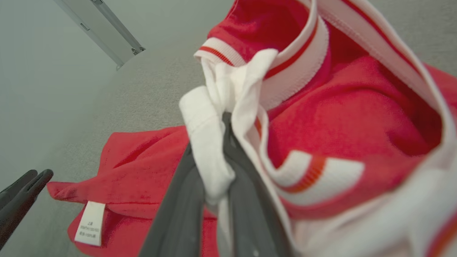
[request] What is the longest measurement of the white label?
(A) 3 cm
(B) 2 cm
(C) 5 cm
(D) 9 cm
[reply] A
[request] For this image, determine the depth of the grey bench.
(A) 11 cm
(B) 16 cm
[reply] B
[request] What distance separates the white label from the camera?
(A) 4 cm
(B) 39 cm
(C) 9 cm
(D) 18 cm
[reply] D
